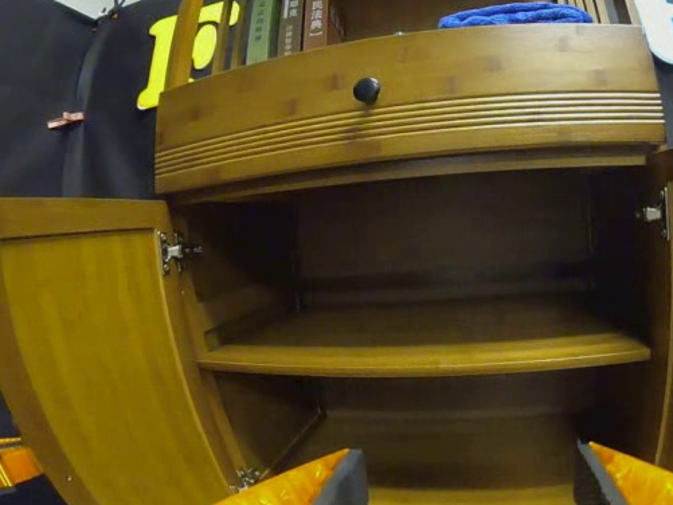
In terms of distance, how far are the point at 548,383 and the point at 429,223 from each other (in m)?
0.364

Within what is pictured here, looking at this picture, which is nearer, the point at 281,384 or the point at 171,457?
the point at 171,457

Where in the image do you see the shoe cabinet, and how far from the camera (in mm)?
(409, 117), 328 mm

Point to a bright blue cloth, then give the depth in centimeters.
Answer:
(515, 15), 34.2 centimeters

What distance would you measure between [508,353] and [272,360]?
244mm

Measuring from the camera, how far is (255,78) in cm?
37.1

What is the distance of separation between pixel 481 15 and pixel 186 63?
0.321 metres

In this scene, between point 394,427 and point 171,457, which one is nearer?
point 171,457

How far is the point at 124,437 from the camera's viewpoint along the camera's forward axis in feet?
1.032

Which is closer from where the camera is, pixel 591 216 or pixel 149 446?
pixel 149 446

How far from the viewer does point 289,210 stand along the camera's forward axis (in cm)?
69.8

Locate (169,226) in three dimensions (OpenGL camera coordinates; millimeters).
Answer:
(-175, 30, -425)

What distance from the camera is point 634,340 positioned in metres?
0.333

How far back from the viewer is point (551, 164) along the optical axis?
1.001 feet

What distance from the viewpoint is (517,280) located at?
23.67 inches

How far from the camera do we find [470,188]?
0.608 m

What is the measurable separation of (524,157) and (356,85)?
5.93 inches

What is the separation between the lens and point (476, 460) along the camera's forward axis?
555mm

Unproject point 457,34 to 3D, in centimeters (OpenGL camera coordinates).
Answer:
(8.7, 20.7, -30.7)
